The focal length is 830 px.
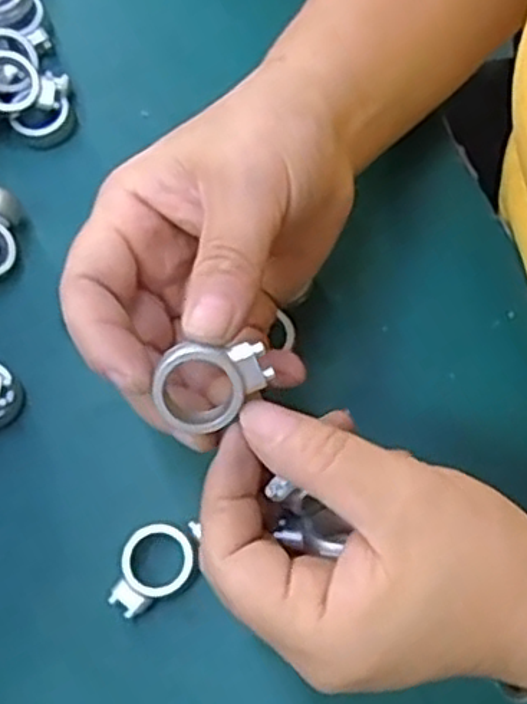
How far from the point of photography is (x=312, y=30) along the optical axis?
0.966ft

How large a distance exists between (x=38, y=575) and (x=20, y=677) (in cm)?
3.5

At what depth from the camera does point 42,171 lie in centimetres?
37.4

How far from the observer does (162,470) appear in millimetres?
322

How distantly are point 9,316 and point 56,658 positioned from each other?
137mm

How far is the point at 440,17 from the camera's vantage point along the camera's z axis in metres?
0.310

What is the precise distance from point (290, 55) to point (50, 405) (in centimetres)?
16.3

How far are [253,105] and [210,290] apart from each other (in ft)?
0.217

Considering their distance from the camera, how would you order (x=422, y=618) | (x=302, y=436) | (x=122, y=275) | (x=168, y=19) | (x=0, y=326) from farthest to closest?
(x=168, y=19) → (x=0, y=326) → (x=122, y=275) → (x=302, y=436) → (x=422, y=618)

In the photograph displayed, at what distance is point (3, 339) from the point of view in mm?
350

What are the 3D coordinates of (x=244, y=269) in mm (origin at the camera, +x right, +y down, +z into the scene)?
(-5, -24, 250)

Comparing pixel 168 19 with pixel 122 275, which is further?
pixel 168 19

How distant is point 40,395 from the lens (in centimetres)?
34.1

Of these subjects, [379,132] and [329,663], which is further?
[379,132]

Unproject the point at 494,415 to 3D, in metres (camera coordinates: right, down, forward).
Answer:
(0.091, 0.025, 0.318)

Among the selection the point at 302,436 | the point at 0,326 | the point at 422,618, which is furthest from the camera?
the point at 0,326

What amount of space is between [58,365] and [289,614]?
0.169 m

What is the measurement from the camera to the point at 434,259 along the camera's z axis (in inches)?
13.60

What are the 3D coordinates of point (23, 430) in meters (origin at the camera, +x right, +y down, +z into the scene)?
(-0.093, 0.031, 0.336)

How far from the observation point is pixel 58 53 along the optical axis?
1.287ft

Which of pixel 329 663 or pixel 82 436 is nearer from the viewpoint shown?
pixel 329 663

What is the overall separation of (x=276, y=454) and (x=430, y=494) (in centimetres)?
4.5

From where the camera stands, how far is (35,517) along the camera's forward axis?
0.321 metres
